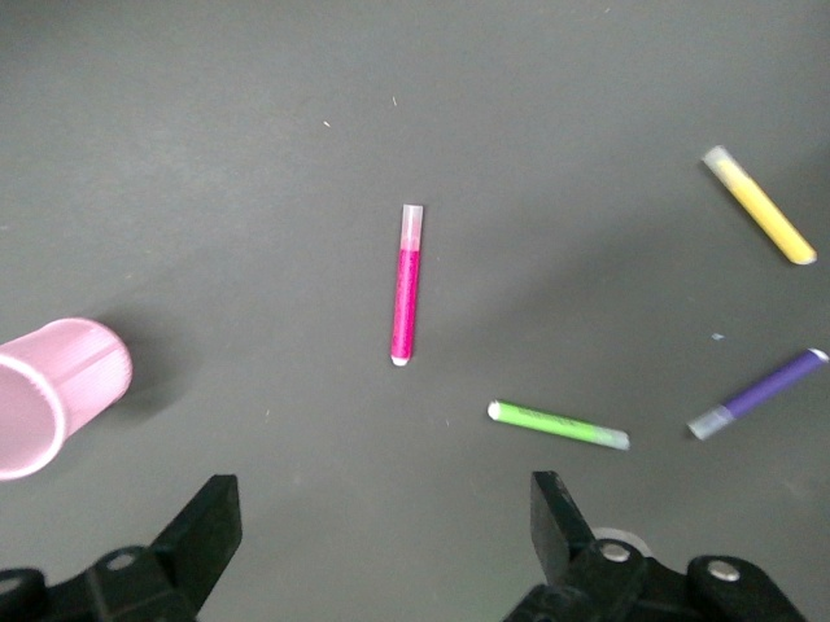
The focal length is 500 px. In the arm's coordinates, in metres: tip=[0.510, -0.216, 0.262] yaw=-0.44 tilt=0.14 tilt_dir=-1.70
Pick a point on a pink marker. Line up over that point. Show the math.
Pink marker: pixel (409, 302)
Going straight down, the gripper lands at: (392, 319)
Gap right in the image ≈ 0.015 m
Gap up in the image ≈ 0.016 m
Image right, in the arm's axes = (cos(yaw), sin(yaw)) = (cos(-0.44), sin(-0.44)) = (0.905, -0.426)
Image up, in the arm's axes = (-sin(yaw), cos(yaw)) = (0.426, 0.905)
Move = gap right × image right + gap up × image up = 0.015 × (0.905, -0.426) + 0.016 × (0.426, 0.905) = (0.020, 0.008) m
Goal = tip + move = (0.510, -0.216) + (0.020, 0.008) = (0.530, -0.208) m
Length of the move = √(0.020² + 0.008²) = 0.022 m
Already lined up (within 0.02 m)? 0.022 ≥ 0.02, so no
